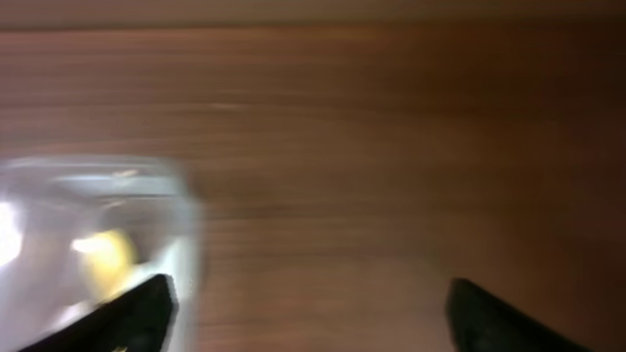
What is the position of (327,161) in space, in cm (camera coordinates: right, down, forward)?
(1.9, -1.4, 34.8)

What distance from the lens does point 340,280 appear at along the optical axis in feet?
1.04

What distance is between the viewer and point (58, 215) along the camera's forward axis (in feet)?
1.01

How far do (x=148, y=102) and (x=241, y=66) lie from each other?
11.0 cm

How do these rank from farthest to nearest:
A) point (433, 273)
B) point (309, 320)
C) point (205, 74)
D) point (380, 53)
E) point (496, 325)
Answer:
point (380, 53)
point (205, 74)
point (433, 273)
point (309, 320)
point (496, 325)

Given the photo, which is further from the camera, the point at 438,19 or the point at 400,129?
the point at 438,19

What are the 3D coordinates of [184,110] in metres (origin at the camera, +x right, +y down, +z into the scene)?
(-0.138, -0.071, 0.349)

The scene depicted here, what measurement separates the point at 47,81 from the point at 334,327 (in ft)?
1.31

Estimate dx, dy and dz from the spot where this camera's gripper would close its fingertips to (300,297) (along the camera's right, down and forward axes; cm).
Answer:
(-0.9, 8.5, 21.5)

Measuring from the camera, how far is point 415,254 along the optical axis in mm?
330

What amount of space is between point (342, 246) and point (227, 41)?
0.27 m

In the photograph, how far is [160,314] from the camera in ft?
0.29

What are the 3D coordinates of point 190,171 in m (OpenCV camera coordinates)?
(-0.125, -0.003, 0.332)

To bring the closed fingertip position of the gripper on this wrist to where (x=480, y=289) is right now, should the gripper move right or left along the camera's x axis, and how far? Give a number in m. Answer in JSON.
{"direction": "right", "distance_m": 0.044}

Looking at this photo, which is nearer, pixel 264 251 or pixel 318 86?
pixel 264 251

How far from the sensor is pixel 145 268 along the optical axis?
304 mm

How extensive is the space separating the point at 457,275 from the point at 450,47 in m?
0.28

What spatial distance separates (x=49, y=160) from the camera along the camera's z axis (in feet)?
1.05

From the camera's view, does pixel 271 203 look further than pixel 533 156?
No

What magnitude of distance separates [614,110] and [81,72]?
642 mm

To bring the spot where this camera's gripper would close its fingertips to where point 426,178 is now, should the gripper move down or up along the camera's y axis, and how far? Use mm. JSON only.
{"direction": "up", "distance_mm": 31}

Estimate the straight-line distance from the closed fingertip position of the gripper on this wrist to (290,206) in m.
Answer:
0.24

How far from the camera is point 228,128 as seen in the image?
34.8cm

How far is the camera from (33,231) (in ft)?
1.00

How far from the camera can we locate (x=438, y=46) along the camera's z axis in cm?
39.9

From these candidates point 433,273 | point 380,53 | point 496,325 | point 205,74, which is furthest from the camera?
point 380,53

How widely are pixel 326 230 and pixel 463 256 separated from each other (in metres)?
0.15
